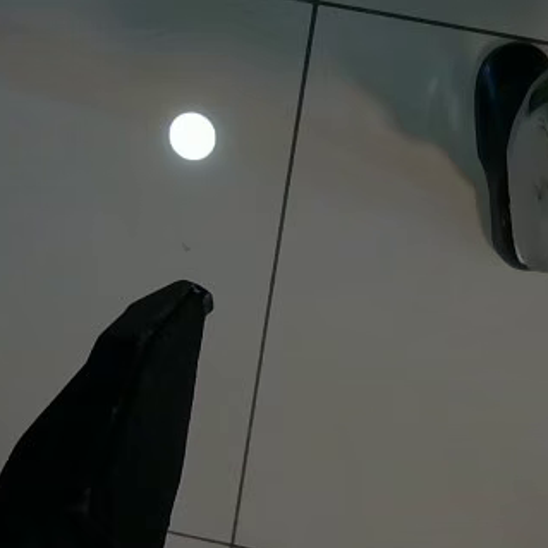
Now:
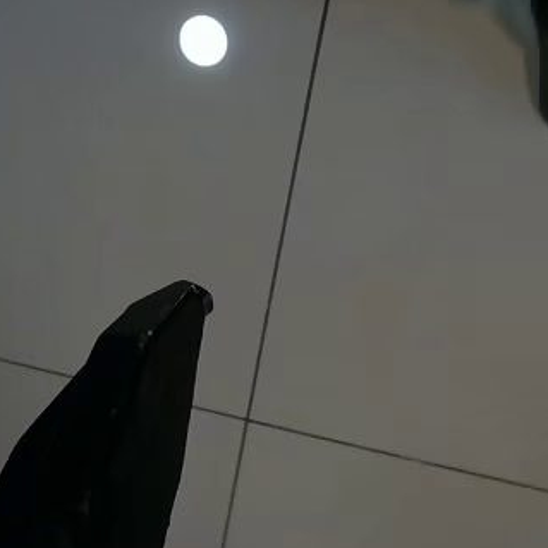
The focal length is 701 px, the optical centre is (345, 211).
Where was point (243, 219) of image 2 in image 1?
[222, 350]
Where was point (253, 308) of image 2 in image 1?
[234, 434]
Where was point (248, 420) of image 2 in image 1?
[233, 545]
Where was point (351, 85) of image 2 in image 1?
[318, 225]
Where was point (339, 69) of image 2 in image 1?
[306, 212]
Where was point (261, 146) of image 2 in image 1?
[237, 283]
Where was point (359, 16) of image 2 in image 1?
[323, 164]
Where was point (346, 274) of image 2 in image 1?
[322, 399]
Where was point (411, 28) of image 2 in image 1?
[371, 173]
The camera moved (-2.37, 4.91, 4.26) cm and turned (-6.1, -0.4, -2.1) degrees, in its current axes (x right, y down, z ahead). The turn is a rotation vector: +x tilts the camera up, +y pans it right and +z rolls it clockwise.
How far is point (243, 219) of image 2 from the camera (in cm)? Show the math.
Same point in image 1: (222, 350)
Lens distortion: small
Corrected for the turn = (222, 350) rotated by (6.1, 0.4, 2.1) degrees = (225, 269)
Disparity in y = 269 − 219 = 50 px
Pixels from centre = 269 − 211 = 58 px
Depth = (focal length × move down − pixels from centre × move ahead) ÷ disparity = (701 × 4.91 − 58 × 4.26) ÷ 50 = (3441.91 − 247.08) ÷ 50 = 3194.83 ÷ 50 = 63.9 cm
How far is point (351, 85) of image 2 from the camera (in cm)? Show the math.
Same point in image 1: (318, 225)
Lens distortion: small
Corrected for the turn = (318, 225) rotated by (6.1, 0.4, 2.1) degrees = (324, 149)
Disparity in y = 149 − 85 = 64 px
Pixels from centre = 149 − 211 = -62 px
Depth = (focal length × move down − pixels from centre × move ahead) ÷ disparity = (701 × 4.91 − (-62) × 4.26) ÷ 64 = (3441.91 − (-264.12)) ÷ 64 = 3706.03 ÷ 64 = 57.9 cm
